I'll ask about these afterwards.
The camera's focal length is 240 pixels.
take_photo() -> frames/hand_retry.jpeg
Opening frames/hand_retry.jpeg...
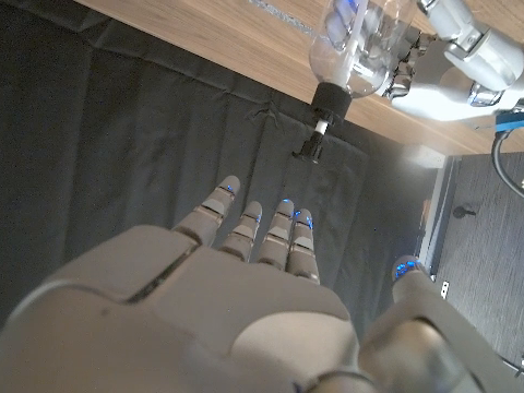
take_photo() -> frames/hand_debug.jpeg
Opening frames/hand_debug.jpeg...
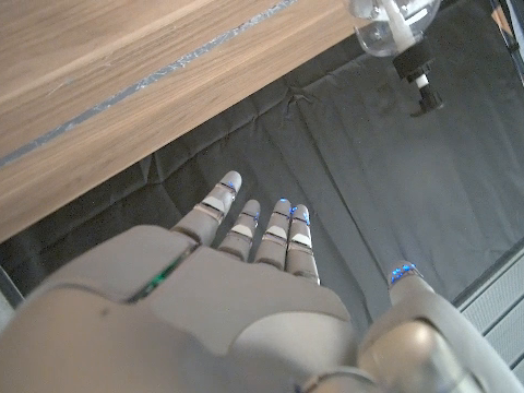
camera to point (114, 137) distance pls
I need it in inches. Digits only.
17.7
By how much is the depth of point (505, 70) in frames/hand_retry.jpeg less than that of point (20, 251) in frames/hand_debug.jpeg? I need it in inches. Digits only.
15.9
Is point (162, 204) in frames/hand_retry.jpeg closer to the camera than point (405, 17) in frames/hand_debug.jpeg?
no
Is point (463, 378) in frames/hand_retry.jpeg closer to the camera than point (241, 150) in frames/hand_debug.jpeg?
yes
